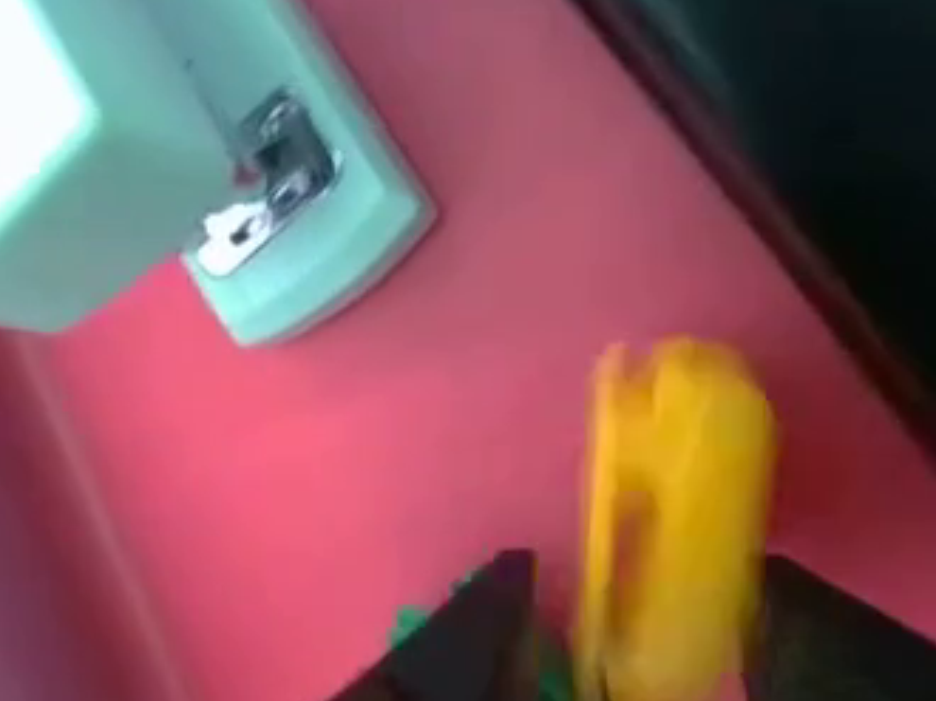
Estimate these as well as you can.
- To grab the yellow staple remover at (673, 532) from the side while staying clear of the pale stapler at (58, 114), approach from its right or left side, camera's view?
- right
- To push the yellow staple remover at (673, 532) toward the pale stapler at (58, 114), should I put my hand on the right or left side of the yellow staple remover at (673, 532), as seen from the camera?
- right
